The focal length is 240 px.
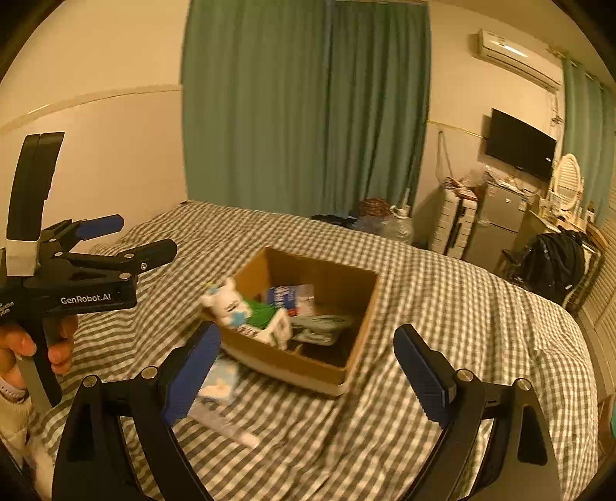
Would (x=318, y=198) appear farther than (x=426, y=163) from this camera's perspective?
Yes

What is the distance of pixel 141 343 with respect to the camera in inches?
13.74

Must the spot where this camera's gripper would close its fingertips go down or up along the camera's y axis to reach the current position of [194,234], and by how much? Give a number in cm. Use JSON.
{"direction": "up", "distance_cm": 11.1}

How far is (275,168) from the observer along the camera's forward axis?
59.36 inches

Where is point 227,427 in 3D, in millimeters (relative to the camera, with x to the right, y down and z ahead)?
(-105, 220, 239)

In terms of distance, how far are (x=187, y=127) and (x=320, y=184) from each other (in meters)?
1.628

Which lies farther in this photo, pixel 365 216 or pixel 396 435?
pixel 365 216

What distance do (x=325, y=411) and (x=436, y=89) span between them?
2.296m

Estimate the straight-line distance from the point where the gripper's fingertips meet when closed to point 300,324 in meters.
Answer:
0.252

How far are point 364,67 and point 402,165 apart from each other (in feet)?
3.398

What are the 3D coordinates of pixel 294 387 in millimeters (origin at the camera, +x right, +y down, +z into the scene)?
(-20, 194, 321)

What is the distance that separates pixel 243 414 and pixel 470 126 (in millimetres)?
2309

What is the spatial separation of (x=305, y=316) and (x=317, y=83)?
6.703ft

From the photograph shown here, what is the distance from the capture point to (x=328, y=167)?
7.224 feet

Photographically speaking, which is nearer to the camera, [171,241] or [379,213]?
[171,241]

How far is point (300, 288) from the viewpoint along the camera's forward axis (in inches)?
16.07

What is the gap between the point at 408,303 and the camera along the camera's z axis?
1.431 ft

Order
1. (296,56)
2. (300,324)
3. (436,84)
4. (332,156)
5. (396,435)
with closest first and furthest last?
(396,435) → (300,324) → (296,56) → (436,84) → (332,156)

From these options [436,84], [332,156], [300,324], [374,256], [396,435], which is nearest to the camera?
[396,435]

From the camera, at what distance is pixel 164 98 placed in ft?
1.945

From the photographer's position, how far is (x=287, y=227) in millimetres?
682

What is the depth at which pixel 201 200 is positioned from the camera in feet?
3.283

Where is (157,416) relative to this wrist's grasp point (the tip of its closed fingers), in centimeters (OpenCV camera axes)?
(-4.7, 1.1, -8.0)

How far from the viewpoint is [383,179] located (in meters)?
2.158

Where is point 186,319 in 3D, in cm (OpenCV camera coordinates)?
(-22.8, 11.5, 39.4)

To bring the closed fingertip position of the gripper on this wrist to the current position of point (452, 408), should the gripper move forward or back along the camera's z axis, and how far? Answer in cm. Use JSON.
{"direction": "back", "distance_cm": 7.3}

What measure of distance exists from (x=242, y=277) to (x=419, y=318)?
32.5cm
